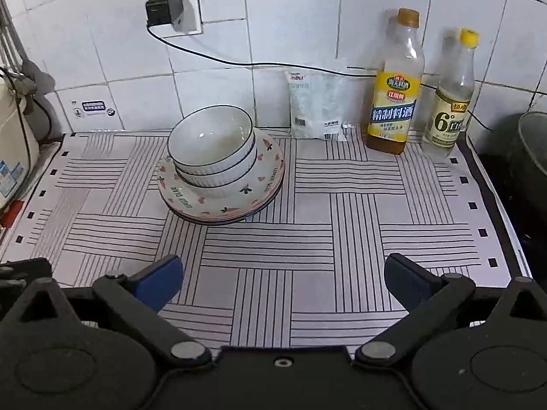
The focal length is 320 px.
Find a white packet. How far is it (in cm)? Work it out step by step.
Location: (314, 91)
Endpoints: (315, 70), (317, 138)
Span in the image = sqrt((317 - 315)^2 + (138 - 70)^2) = 68 px
Actual span: about 12.3 cm
Depth = focal length * actual span / span in the image = 320 * 12.3 / 68 = 57.9 cm
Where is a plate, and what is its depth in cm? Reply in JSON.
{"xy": [187, 200], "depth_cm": 47.8}
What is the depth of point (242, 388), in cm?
4.8
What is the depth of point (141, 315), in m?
0.069
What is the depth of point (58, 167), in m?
0.570
